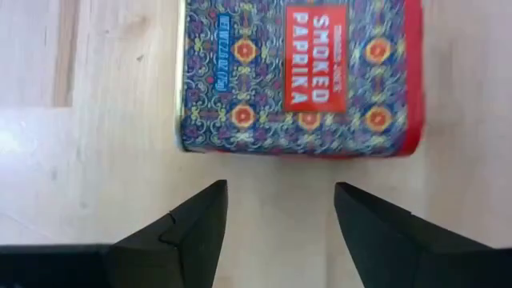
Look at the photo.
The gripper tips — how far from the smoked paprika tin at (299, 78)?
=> About 0.047 m.
